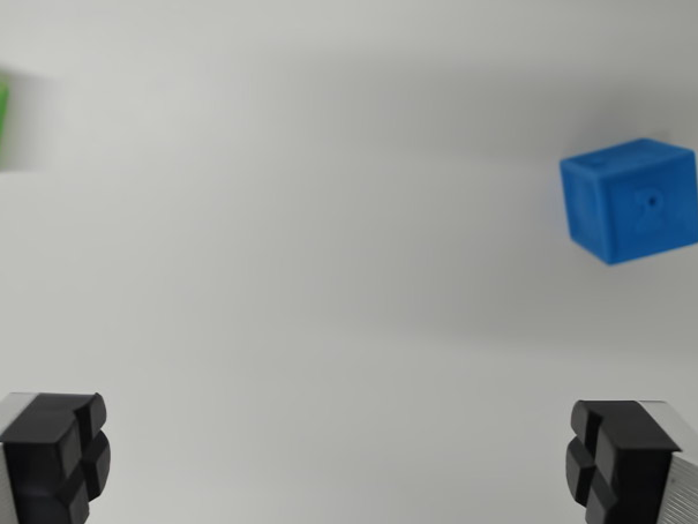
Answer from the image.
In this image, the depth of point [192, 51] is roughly 13.5 inches.
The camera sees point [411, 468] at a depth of 17.2 inches.
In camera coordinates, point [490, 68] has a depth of 13.8 inches.
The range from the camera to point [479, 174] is 14.6 inches.
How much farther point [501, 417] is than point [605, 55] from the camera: 3.0 inches.
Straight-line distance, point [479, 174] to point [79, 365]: 11.7 inches.
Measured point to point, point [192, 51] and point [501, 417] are 12.7 inches apart.
